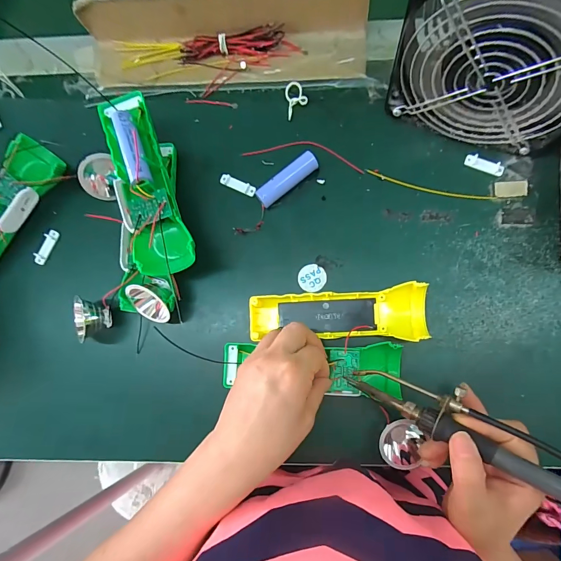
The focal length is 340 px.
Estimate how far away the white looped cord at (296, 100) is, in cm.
34.5
